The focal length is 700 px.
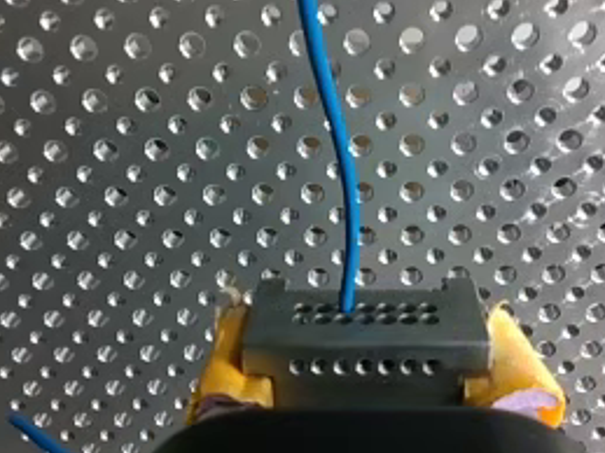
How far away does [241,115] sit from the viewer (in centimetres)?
27.2

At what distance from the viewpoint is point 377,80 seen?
261 mm

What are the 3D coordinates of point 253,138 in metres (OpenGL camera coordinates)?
(-0.019, 0.034, -0.277)

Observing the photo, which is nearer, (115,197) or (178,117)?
(178,117)

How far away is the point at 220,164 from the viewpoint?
28.2 centimetres

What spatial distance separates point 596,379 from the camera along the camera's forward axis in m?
0.32

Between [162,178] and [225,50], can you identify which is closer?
[225,50]

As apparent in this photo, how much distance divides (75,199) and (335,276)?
0.11 metres

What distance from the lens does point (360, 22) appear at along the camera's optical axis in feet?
0.83

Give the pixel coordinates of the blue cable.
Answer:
[337, 138]

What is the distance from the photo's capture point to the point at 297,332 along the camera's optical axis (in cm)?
12.1

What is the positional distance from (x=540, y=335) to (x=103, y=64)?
21.3cm

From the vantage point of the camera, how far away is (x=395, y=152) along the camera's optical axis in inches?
10.75

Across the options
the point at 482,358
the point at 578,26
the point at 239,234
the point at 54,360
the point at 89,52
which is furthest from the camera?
the point at 54,360

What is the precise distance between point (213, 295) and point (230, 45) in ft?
0.36

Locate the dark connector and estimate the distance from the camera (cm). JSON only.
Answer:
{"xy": [365, 335], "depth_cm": 11.8}

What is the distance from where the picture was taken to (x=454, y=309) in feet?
0.41

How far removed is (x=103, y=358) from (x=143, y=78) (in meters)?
0.14

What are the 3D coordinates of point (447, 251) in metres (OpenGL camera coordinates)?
(0.061, -0.010, -0.291)
